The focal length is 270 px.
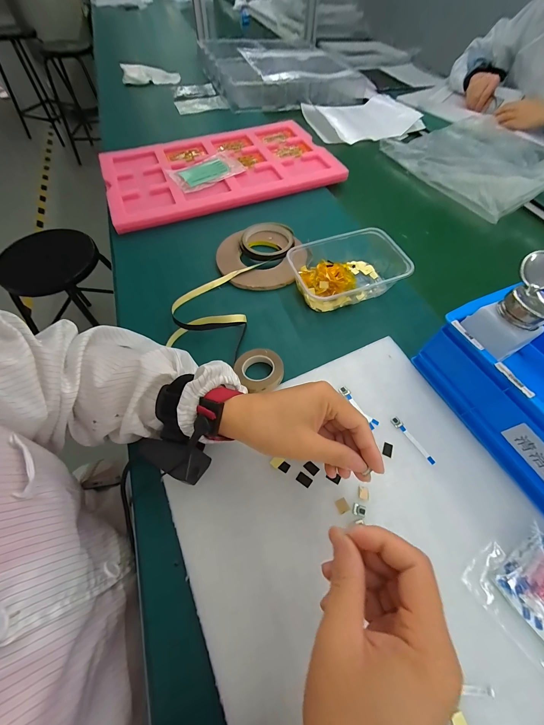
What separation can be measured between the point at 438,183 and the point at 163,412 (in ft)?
2.42

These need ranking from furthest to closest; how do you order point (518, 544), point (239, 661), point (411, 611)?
point (518, 544), point (239, 661), point (411, 611)

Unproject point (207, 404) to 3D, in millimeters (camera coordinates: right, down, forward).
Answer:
(-56, 37, 240)

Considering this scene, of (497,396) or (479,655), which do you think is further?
(497,396)

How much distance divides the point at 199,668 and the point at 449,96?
139.1 centimetres

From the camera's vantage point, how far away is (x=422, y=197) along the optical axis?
637mm

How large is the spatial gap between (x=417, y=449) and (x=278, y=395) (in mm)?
180

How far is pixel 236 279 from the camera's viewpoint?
444 millimetres

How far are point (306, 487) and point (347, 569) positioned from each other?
109 millimetres

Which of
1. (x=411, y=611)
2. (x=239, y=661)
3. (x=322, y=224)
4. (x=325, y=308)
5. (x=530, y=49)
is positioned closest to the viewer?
(x=411, y=611)

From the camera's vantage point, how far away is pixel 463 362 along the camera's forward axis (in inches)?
12.06

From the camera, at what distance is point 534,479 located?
27.3 cm

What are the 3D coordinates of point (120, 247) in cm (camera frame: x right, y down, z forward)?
(-28.4, -21.5, 51.3)

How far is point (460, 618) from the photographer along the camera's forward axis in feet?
0.76

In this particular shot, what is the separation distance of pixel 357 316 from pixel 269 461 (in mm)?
253

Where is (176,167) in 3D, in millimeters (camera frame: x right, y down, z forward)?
(-212, -432, 607)

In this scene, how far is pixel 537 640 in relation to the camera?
22.4 centimetres

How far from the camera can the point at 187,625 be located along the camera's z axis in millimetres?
233

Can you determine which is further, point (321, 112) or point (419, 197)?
point (321, 112)

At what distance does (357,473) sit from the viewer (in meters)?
0.24

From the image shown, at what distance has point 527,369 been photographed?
1.182 feet

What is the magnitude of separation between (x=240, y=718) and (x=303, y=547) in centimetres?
11.1

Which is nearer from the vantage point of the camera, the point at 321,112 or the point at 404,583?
the point at 404,583
